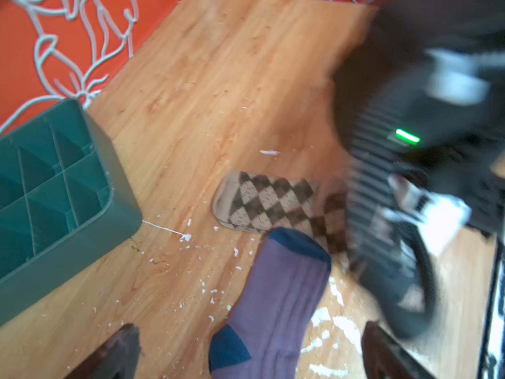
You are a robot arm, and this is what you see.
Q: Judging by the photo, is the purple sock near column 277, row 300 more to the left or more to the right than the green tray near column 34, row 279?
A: Right
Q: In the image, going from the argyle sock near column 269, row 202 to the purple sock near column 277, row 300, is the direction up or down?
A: Down
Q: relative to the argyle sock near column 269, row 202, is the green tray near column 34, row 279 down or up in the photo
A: Down
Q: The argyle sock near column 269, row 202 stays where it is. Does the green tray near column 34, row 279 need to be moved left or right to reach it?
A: Right
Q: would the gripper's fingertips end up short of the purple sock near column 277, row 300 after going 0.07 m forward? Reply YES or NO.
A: YES
